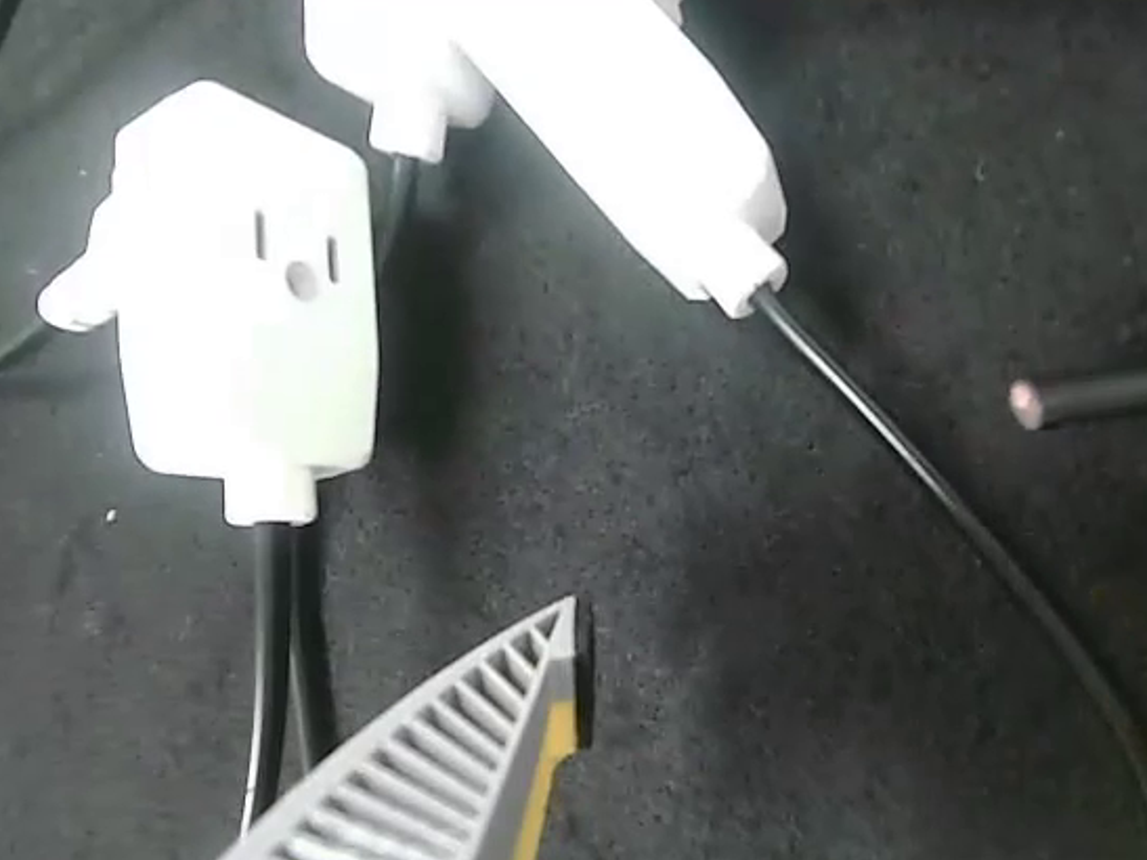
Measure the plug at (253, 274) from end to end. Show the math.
Physical span ≈ 5.2 cm
Endpoints: (156, 470), (323, 136)
Apparent span = sqrt((323 - 156)^2 + (470 - 136)^2) = 373 px
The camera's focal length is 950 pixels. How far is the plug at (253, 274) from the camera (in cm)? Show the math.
Distance = focal length * physical span / apparent span = 950 * 5.2 / 373 = 13.2 cm
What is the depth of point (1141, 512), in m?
0.12
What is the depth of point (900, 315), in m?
0.13
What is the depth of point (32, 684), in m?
0.18
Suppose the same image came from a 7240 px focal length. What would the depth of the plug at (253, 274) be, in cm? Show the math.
Distance = focal length * physical span / apparent span = 7240 * 5.2 / 373 = 100.9 cm
